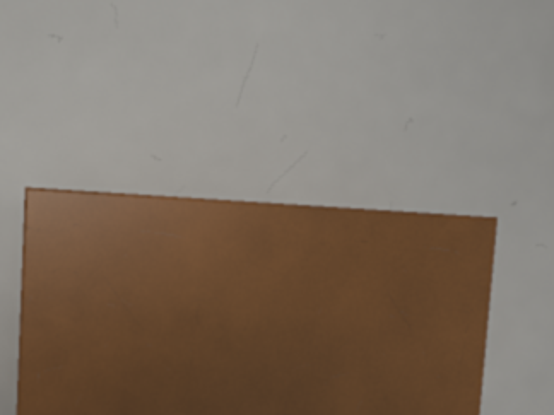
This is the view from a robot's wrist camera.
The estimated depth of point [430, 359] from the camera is 188 mm.
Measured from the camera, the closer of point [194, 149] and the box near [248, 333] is the box near [248, 333].
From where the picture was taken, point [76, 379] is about 157 mm away.
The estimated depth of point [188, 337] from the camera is 167 mm.
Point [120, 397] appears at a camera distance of 161 mm.
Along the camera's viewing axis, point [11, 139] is 203 mm out.
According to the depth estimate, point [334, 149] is 238 mm from the camera.
